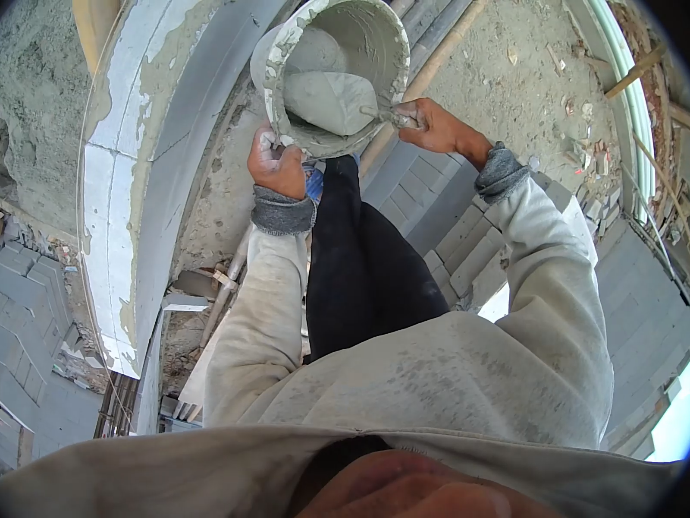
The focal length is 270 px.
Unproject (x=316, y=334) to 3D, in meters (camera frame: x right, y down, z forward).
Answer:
(-0.056, 0.148, 0.507)

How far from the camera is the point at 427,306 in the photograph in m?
0.492

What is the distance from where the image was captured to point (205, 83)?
0.373 meters

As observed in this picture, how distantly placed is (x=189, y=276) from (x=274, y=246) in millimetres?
1267

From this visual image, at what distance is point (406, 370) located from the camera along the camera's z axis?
0.746 ft

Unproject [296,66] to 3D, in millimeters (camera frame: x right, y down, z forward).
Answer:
(-78, -335, 366)

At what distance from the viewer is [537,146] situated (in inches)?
54.73

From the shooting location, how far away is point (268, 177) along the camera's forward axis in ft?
0.997

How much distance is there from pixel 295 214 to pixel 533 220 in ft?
1.028

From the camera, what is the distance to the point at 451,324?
301 millimetres

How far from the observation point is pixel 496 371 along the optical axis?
203 mm

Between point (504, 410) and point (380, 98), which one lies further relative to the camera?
point (380, 98)

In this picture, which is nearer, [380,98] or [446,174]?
[380,98]

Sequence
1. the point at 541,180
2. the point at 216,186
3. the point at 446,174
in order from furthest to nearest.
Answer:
the point at 216,186, the point at 446,174, the point at 541,180

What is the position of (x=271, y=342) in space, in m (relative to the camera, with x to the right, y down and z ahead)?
(-0.096, 0.110, 0.328)

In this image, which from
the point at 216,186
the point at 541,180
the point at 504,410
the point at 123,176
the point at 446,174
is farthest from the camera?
the point at 216,186

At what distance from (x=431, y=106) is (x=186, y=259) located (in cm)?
141.4

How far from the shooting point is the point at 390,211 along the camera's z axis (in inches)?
43.83

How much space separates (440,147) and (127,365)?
1.099 m

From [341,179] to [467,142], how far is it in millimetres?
481

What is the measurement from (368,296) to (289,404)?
1.031 ft

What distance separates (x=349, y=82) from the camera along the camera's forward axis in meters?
0.323

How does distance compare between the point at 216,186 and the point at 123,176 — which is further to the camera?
the point at 216,186
